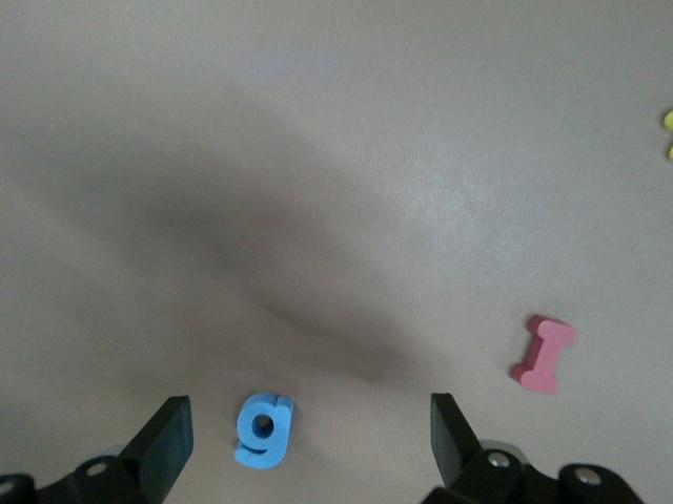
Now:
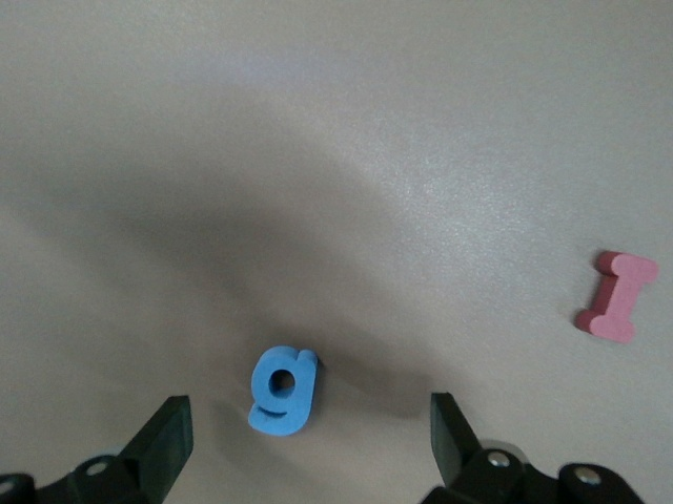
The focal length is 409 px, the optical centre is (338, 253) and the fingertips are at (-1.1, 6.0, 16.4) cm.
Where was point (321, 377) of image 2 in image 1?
[296, 419]
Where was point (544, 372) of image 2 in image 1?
[484, 414]
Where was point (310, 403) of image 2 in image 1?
[287, 442]
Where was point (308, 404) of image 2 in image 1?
[285, 443]
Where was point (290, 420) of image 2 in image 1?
[270, 456]
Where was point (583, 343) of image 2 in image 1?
[515, 392]
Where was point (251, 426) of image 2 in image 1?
[237, 460]
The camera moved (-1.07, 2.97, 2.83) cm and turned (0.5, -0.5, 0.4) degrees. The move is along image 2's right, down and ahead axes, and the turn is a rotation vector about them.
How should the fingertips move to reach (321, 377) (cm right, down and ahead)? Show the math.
In image 1: (296, 419)
Lens distortion: small
Without the rotation = (296, 419) rotated by (-0.5, 0.5, -0.4) degrees = (301, 423)
Shift in y = 423 - 377 = 46 px
Pixels from centre = 423 - 253 = 170 px
Depth = (focal length * move down - pixels from centre * move ahead) / shift = (409 * 2.97 - 170 * 2.83) / 46 = (1214.73 - 481.1) / 46 = 733.63 / 46 = 15.9 cm
Right of the camera = (x - centre x) * depth / focal length = (321 - 338) * 15.9 / 409 = -0.7 cm
Down from the camera = (y - centre y) * depth / focal length = (377 - 253) * 15.9 / 409 = 4.8 cm
Offset = (right, down, depth) - fingertips = (-0.7, 4.8, 15.9) - (-1.1, 6.0, 16.4) = (0.4, -1.2, -0.5) cm
Would closing now pinch that exact spot? maybe
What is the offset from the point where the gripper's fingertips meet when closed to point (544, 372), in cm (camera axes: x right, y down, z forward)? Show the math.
In image 1: (484, 414)
Lens distortion: small
Without the rotation = (484, 414) rotated by (-0.5, 0.5, -0.4) degrees = (490, 418)
Shift in x = 490 - 544 = -54 px
Pixels from centre = 490 - 338 = 152 px
Depth = (focal length * move right - pixels from centre * move ahead) / shift = (409 * (-1.07) - 152 * 2.83) / (-54) = (-437.63 - 430.16) / (-54) = -867.79 / (-54) = 16.1 cm
Right of the camera = (x - centre x) * depth / focal length = (544 - 338) * 16.1 / 409 = 8.1 cm
Down from the camera = (y - centre y) * depth / focal length = (372 - 253) * 16.1 / 409 = 4.7 cm
Offset = (right, down, depth) - fingertips = (8.1, 4.7, 16.1) - (-1.1, 6.0, 16.4) = (9.2, -1.3, -0.3) cm
Would closing now pinch that exact spot? no
